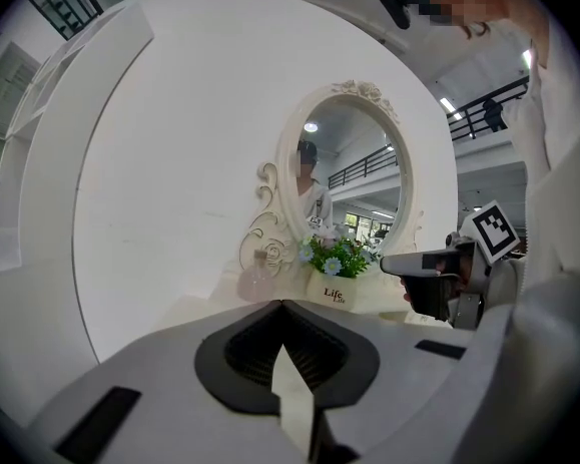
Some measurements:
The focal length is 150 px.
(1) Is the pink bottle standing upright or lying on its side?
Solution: The pink bottle is standing upright.
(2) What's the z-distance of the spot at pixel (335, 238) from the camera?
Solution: roughly 13.3 inches
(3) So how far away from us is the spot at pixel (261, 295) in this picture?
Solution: roughly 13.3 inches
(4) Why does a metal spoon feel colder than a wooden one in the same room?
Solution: Metal conducts heat away from your hand faster than wood does.
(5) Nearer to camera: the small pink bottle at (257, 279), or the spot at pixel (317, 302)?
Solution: the spot at pixel (317, 302)
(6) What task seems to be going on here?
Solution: Someone seems to be using hand-held grippers to handle or arrange things on a white dressing table.
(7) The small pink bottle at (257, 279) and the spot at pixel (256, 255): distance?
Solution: roughly 2.6 inches
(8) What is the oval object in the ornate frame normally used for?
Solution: It is a mirror, normally used for looking at your own reflection.
